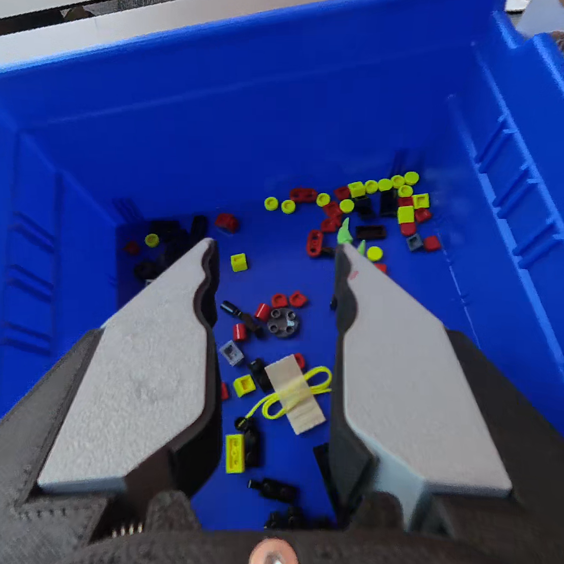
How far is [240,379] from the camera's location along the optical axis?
0.199 m

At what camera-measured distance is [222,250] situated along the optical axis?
232 millimetres

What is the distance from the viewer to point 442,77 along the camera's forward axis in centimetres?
18.6

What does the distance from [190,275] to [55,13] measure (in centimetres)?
34.1

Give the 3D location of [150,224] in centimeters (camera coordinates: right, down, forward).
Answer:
(-7.7, -3.4, 23.7)

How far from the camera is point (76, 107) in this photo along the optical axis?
0.560ft

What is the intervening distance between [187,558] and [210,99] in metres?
0.173

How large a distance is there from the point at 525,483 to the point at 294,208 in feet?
0.624

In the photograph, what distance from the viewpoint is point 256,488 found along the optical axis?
181 millimetres

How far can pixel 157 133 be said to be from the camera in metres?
0.189

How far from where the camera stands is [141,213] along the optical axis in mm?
235

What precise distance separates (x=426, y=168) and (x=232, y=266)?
122 mm

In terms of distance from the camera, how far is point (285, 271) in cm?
22.4

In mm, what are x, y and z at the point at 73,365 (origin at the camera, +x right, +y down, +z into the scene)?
(-43, 17, 83)

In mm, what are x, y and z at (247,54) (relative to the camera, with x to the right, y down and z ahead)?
(-14, -91, 163)

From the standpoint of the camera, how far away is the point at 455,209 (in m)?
0.205
